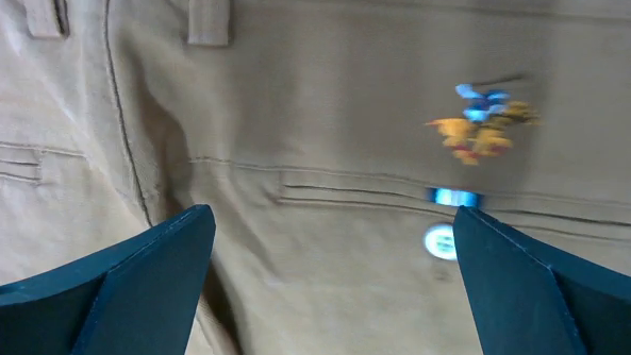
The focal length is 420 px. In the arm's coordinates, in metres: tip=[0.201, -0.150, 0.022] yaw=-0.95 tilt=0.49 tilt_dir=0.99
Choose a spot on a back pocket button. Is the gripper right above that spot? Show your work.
Back pocket button: pixel (441, 241)
Going straight down, the gripper lands at: (344, 185)
Offset right in the image ≈ 0.040 m
Offset up in the image ≈ -0.023 m
Image right, in the arm's axes = (cos(yaw), sin(yaw)) = (cos(-0.95), sin(-0.95)) = (0.582, -0.813)
Image up, in the arm's axes = (-sin(yaw), cos(yaw)) = (0.813, 0.582)
Move = offset right · image right + offset up · image up = 0.040 · (0.582, -0.813) + (-0.023) · (0.813, 0.582) = (0.005, -0.046) m
Target = tip + move = (0.201, -0.150) + (0.005, -0.046) = (0.206, -0.196) m
Length of the move = √(0.005² + (-0.046)²) = 0.046 m
Lined up (within 0.02 m)? 0.046 ≥ 0.02, so no
